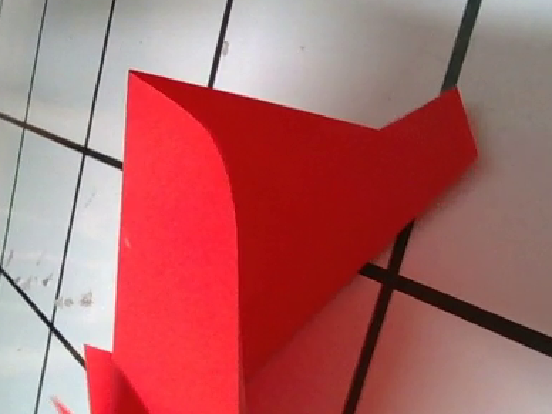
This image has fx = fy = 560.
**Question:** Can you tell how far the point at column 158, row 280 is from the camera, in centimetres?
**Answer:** 13.7 centimetres

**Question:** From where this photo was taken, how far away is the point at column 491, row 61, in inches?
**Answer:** 5.4 inches

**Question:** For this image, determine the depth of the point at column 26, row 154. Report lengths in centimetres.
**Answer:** 35.4 centimetres

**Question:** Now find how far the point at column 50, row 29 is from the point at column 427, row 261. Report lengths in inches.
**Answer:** 11.6 inches

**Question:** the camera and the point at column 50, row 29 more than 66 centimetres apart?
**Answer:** nope

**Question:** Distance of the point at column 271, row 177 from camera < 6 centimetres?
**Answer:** nope

